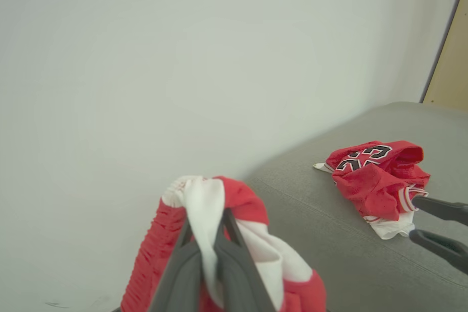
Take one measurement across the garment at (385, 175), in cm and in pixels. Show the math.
True size ≈ 15.9 cm
Edges: (354, 206), (417, 146)
Size in the image = √((417 − 354)² + (206 − 146)²) = 87 px
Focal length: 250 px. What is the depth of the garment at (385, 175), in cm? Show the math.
Distance = focal length × true size ÷ size in the image = 250 × 15.9 ÷ 87 = 45.7 cm
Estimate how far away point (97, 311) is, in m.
0.622
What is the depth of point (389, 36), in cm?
98.4
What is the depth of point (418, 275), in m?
0.411
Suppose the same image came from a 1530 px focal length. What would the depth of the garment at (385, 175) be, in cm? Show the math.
Distance = focal length × true size ÷ size in the image = 1530 × 15.9 ÷ 87 = 279.6 cm
